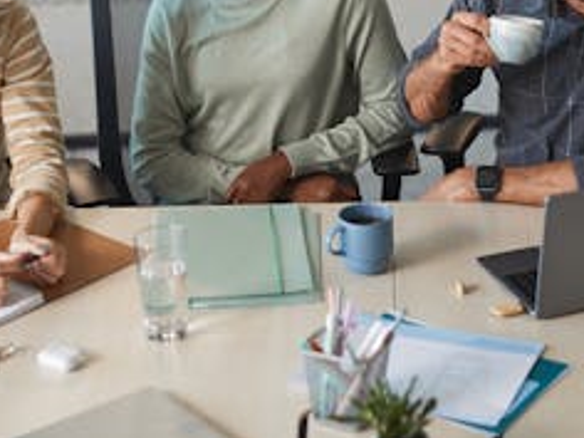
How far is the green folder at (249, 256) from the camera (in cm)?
185.8
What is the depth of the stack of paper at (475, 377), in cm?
156.0
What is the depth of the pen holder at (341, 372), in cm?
142.8
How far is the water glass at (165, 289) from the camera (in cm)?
166.9
